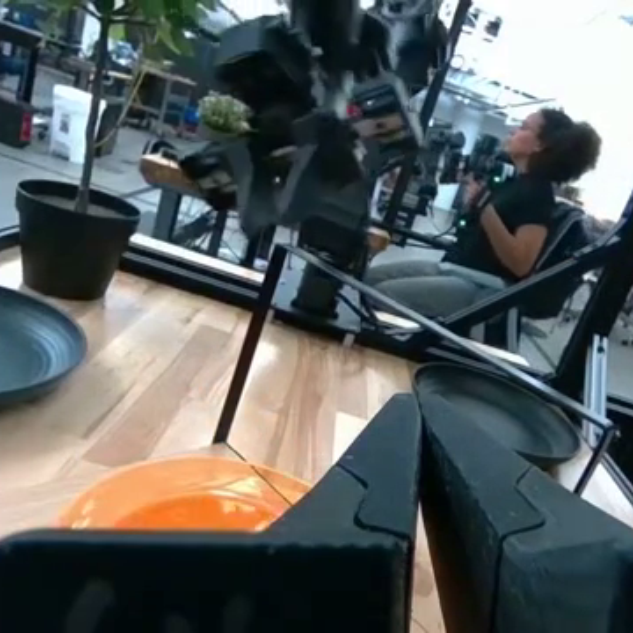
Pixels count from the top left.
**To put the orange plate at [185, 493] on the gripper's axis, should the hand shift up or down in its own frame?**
down

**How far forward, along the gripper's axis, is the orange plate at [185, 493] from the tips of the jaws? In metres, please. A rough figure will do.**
0.16 metres

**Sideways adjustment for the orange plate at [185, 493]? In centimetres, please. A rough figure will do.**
11 centimetres left

